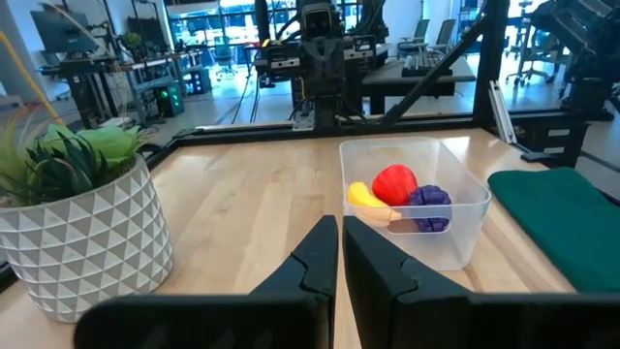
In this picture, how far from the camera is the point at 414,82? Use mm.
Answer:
1015 mm
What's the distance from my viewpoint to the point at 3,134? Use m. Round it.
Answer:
0.25 m
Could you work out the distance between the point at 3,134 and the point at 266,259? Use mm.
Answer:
260 mm
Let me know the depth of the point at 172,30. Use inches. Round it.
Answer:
169 in
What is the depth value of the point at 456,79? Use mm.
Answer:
965 mm
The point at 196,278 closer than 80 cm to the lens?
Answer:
yes
